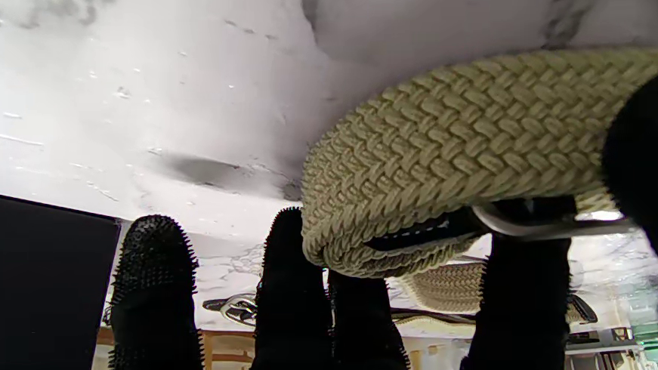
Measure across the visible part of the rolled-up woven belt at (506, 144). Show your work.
Physical size ≈ 7.7 cm
Opposite edges: (303, 212), (621, 106)
Size in the image = √((621 − 303)² + (212 − 106)²) = 335 px
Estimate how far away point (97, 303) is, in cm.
15.5
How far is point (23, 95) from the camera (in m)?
0.10
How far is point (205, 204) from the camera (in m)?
0.16
